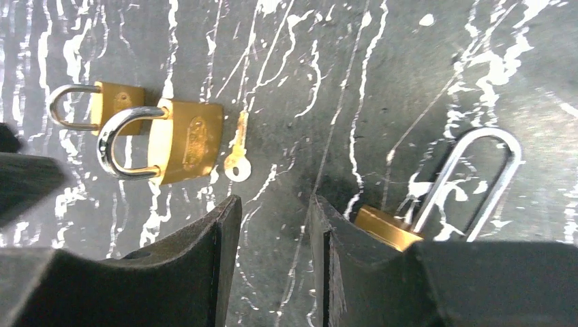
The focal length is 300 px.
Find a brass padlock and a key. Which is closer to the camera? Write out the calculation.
Brass padlock: pixel (187, 122), depth ≈ 16.2 cm
Key: pixel (237, 165), depth ≈ 18.5 cm
Compare the depths: 16.2 < 18.5
Closer to the camera: brass padlock
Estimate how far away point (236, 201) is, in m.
0.14
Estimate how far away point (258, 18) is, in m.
0.17
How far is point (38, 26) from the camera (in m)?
0.28
